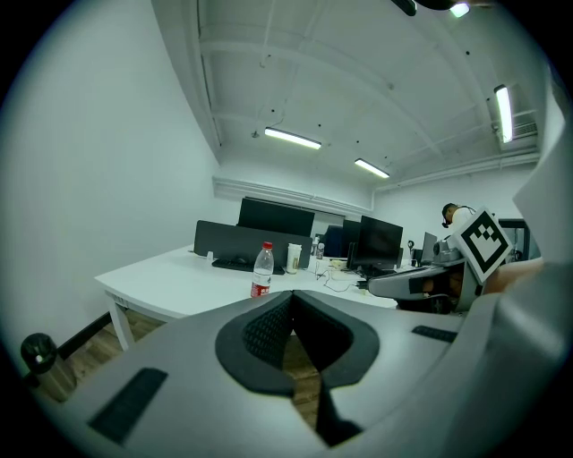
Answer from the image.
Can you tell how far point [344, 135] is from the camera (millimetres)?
2716 millimetres
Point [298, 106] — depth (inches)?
85 inches
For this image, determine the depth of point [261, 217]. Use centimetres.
104 centimetres
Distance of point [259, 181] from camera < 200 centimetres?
no
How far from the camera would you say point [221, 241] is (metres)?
0.84 metres
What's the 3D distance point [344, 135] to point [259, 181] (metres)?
2.45 metres
